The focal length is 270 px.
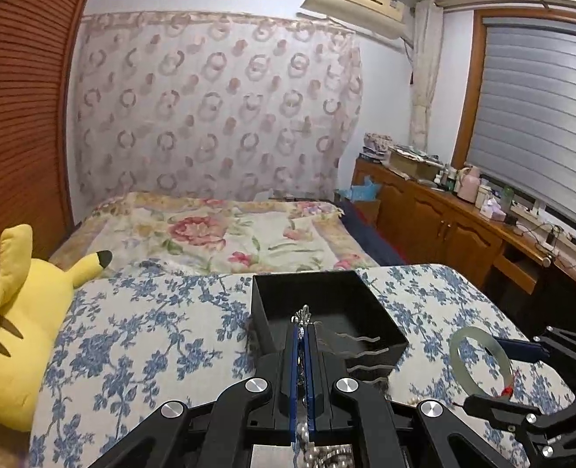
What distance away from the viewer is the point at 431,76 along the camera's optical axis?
1748mm

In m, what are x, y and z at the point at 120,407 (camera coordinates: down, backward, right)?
(0.149, -0.170, -0.154)

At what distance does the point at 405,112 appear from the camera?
217.3 cm

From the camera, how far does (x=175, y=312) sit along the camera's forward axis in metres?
0.295

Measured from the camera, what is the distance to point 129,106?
1589 millimetres

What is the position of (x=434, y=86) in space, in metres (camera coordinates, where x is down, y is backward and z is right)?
(-1.293, -1.797, 1.205)

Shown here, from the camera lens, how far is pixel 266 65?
1.769 m

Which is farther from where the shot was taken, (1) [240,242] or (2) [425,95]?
(2) [425,95]

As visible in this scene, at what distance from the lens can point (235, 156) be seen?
202.4cm

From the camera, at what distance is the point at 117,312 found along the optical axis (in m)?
0.274

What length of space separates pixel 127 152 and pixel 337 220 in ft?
5.317

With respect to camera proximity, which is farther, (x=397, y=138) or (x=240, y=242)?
(x=397, y=138)

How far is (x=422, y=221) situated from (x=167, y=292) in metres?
1.636

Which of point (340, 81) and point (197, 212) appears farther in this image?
point (340, 81)

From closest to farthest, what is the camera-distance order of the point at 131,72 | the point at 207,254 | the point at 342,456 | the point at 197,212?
the point at 342,456, the point at 207,254, the point at 197,212, the point at 131,72

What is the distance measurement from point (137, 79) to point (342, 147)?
1.750m

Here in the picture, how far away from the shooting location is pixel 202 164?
1.968 meters

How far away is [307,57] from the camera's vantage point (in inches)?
70.96

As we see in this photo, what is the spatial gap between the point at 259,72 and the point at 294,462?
2167 millimetres

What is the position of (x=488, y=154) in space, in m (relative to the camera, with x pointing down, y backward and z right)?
(-0.624, -1.489, 1.420)

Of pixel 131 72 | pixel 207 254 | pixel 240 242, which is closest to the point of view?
pixel 207 254

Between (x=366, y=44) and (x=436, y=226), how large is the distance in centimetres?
166.6

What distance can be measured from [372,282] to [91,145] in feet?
7.146
